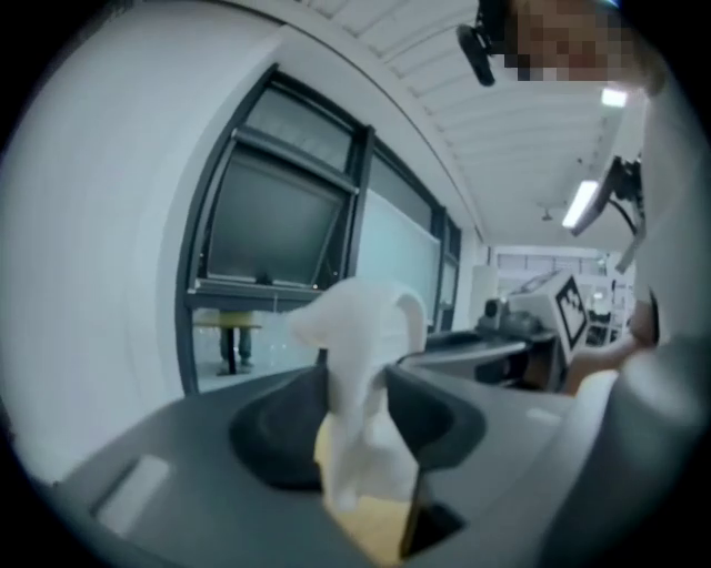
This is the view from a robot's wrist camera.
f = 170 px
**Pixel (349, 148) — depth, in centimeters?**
129.7cm

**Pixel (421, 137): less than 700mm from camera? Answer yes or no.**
no

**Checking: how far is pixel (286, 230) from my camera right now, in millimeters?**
1058mm

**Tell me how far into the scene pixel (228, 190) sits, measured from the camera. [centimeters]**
76.5cm

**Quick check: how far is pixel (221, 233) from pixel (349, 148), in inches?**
51.1in

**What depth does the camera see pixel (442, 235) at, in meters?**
2.314m

